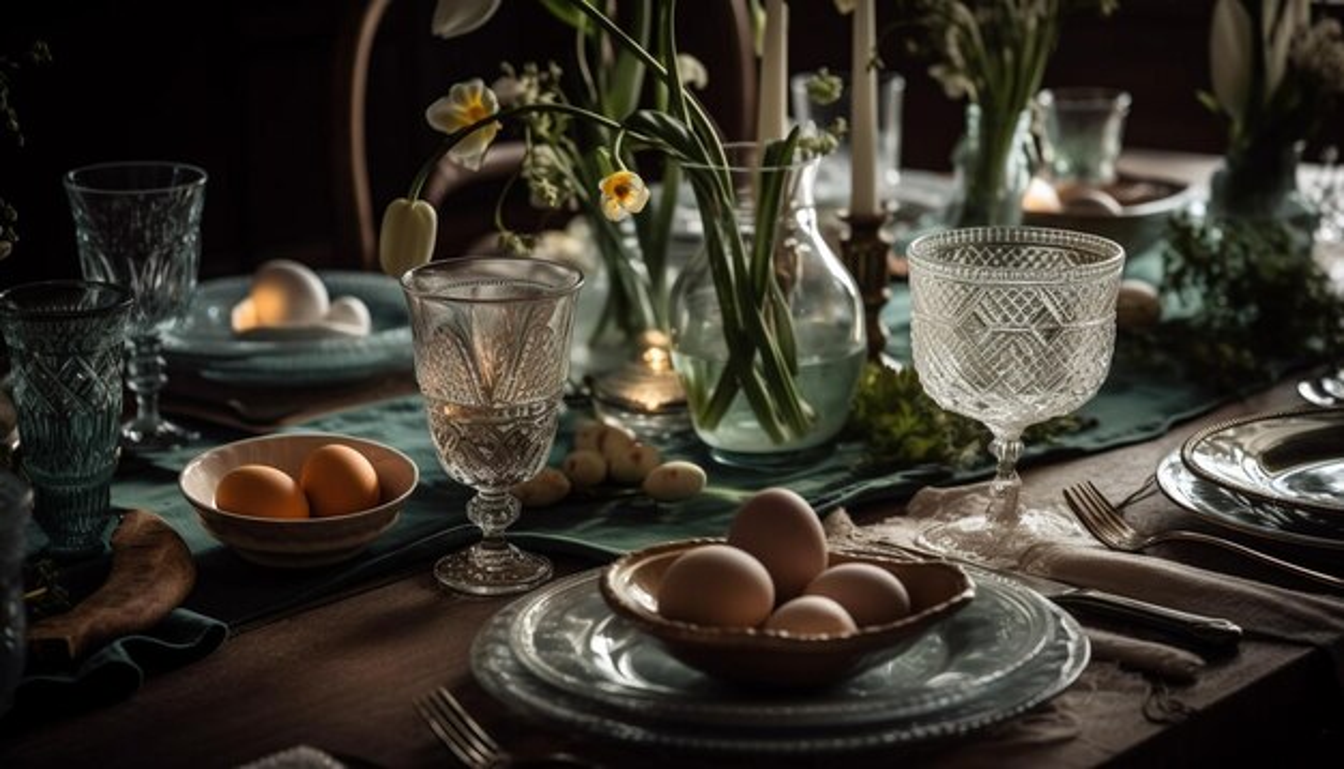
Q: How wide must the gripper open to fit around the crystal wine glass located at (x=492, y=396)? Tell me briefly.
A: Looks like 0.07 m.
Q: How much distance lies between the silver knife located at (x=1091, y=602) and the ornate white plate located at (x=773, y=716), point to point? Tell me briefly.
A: Around 0.23 m.
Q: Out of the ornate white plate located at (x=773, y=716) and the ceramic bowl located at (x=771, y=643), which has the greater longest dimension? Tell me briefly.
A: The ornate white plate, in real size.
